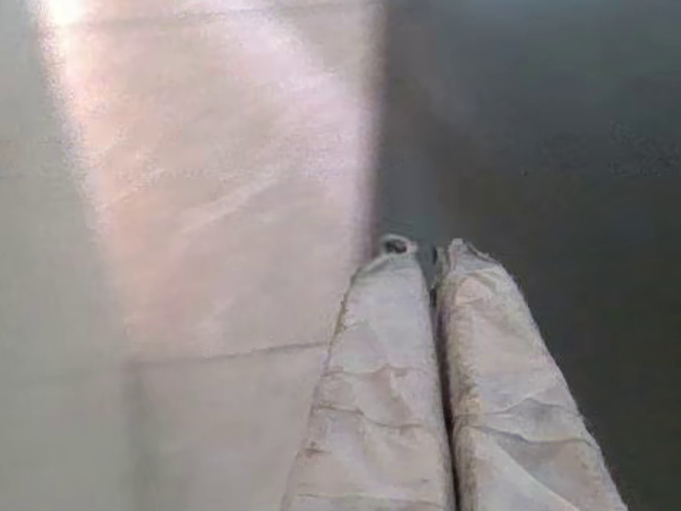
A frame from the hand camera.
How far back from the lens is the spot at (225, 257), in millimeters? About 1046 millimeters from the camera.
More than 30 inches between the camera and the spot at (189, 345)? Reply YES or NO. YES
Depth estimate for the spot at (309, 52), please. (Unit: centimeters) It's roughly 130.7 centimeters from the lens.
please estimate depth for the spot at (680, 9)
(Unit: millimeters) It's roughly 375 millimeters from the lens.
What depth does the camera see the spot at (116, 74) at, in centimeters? Close to 127.0 centimeters.
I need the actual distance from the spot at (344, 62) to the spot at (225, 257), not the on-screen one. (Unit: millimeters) Roughly 387 millimeters in a straight line.
